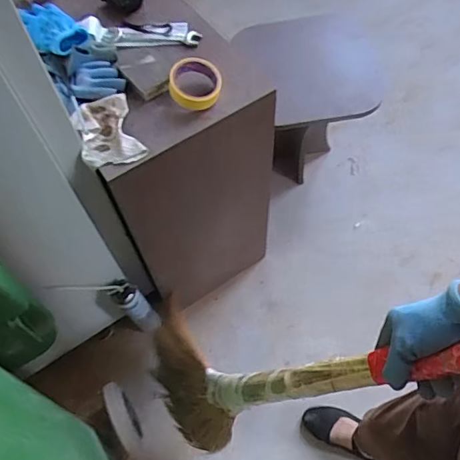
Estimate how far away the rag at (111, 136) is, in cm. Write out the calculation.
Opposite edges: (106, 96), (127, 164)
Real size ≈ 12.4 cm
Size in pixels = √((127 - 106)² + (164 - 96)²) = 71 px
Focal length ≈ 470 px
Distance = focal length · real size / size in pixels = 470 · 12.4 / 71 = 82.1 cm
